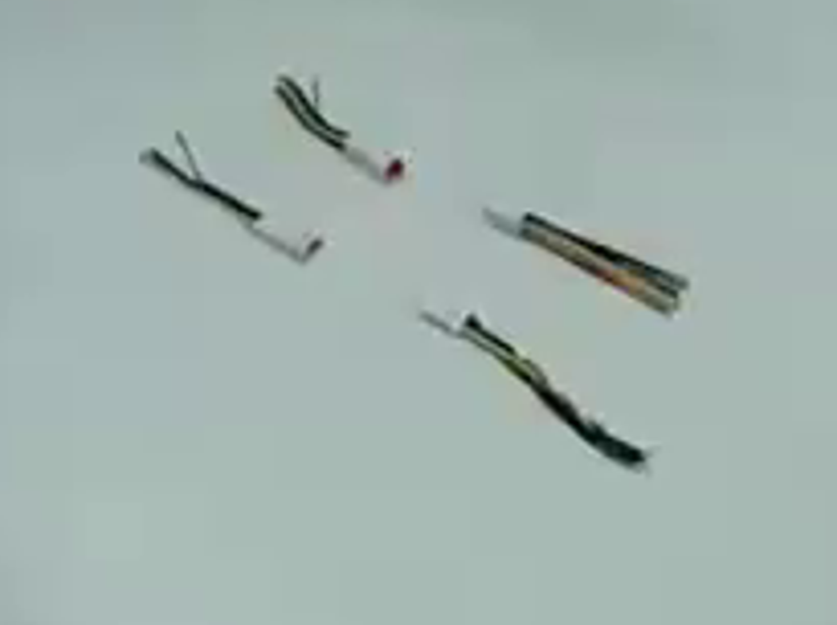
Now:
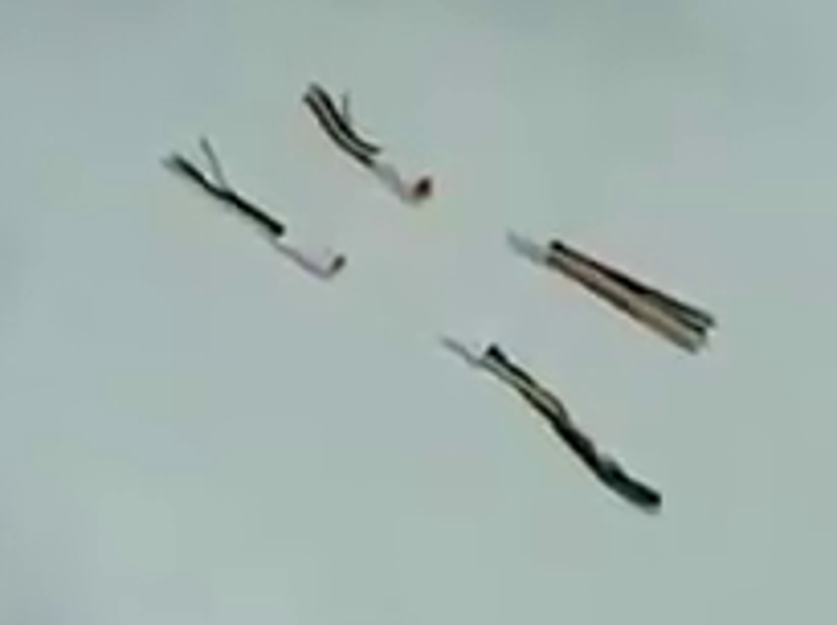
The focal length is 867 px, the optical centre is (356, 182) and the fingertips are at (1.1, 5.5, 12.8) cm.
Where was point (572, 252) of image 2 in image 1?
[545, 223]
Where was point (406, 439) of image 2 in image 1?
[389, 412]
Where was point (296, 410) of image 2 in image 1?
[279, 389]
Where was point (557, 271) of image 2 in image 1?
[531, 242]
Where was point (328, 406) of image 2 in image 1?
[311, 384]
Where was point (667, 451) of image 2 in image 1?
[649, 413]
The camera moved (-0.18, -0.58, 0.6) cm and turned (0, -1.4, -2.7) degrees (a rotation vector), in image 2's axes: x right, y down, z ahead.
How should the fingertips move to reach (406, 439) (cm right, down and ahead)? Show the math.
In image 1: (389, 412)
Lens distortion: too large to triangulate
Depth ≈ 25.4 cm
Right of the camera ≈ 1.5 cm
Down from the camera ≈ 7.8 cm
From the fingertips = (right, down, depth) - fingertips = (1.5, 7.8, 25.4) - (1.1, 5.5, 12.8) = (0.4, 2.3, 12.6) cm
If I closed now, would that point be between the fingertips? no
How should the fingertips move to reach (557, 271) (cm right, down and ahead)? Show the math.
In image 1: (531, 242)
Lens distortion: too large to triangulate
Depth ≈ 31.0 cm
Right of the camera ≈ 7.3 cm
Down from the camera ≈ 3.3 cm
From the fingertips = (right, down, depth) - fingertips = (7.3, 3.3, 31.0) - (1.1, 5.5, 12.8) = (6.2, -2.2, 18.2) cm
If I closed now, would that point be between the fingertips? no
